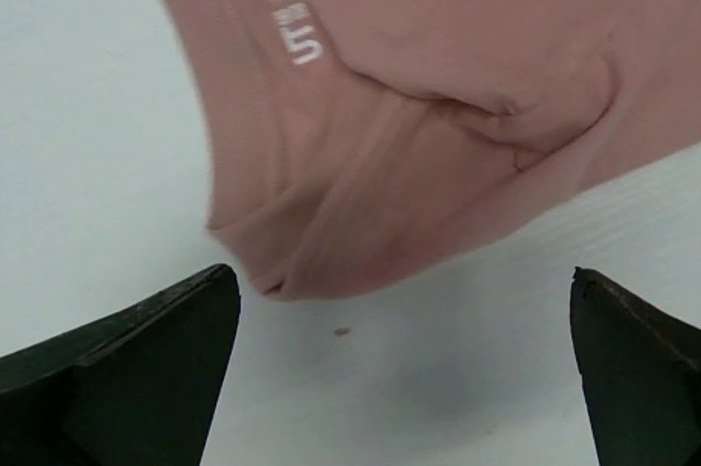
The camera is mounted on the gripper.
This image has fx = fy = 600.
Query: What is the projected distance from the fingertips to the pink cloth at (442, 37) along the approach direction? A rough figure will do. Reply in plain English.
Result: Roughly 9 centimetres.
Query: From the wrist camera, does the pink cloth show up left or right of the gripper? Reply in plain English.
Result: Pretty sure it's right.
